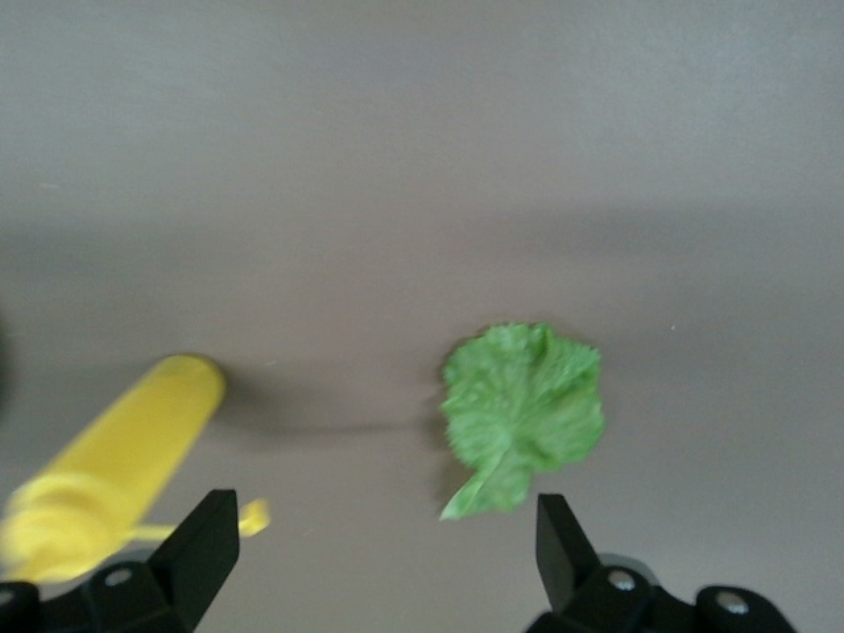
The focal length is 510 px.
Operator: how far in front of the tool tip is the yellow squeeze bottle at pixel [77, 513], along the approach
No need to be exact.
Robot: 4 centimeters
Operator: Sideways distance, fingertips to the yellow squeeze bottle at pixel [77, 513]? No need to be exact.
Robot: left: 13 centimeters
